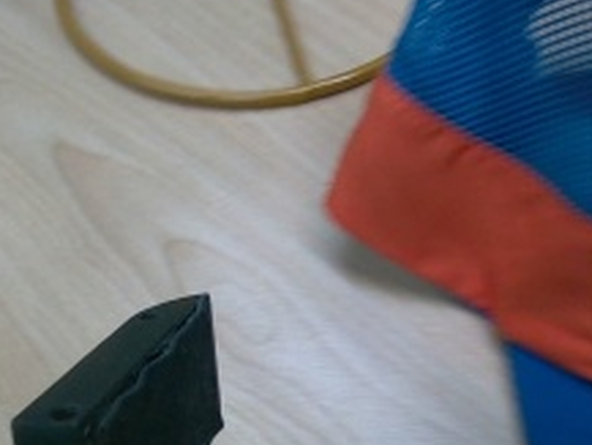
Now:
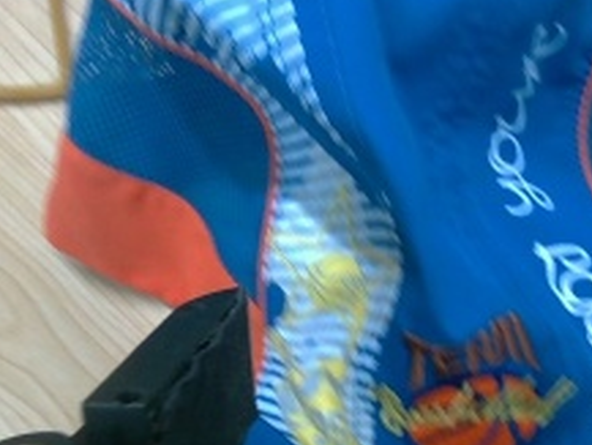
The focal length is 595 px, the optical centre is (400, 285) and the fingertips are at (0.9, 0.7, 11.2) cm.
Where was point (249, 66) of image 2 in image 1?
out of view
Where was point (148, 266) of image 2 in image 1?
[445, 249]
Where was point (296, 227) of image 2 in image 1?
out of view
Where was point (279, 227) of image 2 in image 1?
out of view
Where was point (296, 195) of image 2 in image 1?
out of view
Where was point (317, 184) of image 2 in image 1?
out of view
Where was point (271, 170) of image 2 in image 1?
out of view
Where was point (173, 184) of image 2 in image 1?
[505, 138]
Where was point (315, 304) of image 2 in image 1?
out of view
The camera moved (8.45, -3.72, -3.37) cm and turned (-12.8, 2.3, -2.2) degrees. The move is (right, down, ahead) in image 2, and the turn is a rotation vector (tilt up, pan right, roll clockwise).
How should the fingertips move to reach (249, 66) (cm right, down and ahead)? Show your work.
Match in image 1: out of view, so can't triangulate
Depth by eye ≈ 12.5 cm
Right of the camera = (x − centre x) × depth / focal length = (249 − 400) × 12.5 / 595 = -3.2 cm
Down from the camera = (y − centre y) × depth / focal length = (66 − 285) × 12.5 / 595 = -4.6 cm
From the fingertips = (right, down, depth) − fingertips = (-3.2, -4.6, 12.5) − (0.9, 0.7, 11.2) = (-4.1, -5.3, 1.3) cm
Between the fingers? no
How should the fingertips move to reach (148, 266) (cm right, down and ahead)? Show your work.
Match in image 1: (445, 249)
Lens distortion: small
With the camera's turn undone = (445, 249) rotated by (12.8, -2.3, 2.2) degrees = (426, 113)
Disparity in x = 426 − 148 = 278 px
Pixels from centre = 426 − 400 = 26 px
Depth = (focal length × move right − pixels from centre × move ahead) / disparity = (595 × 8.45 − 26 × (-3.37)) / 278 = (5027.75 − (-87.62)) / 278 = 5115.37 / 278 = 18.4 cm
Right of the camera = (x − centre x) × depth / focal length = (148 − 400) × 18.4 / 595 = -7.8 cm
Down from the camera = (y − centre y) × depth / focal length = (266 − 285) × 18.4 / 595 = -0.6 cm
From the fingertips = (right, down, depth) − fingertips = (-7.8, -0.6, 18.4) − (0.9, 0.7, 11.2) = (-8.7, -1.3, 7.2) cm
Between the fingers? no
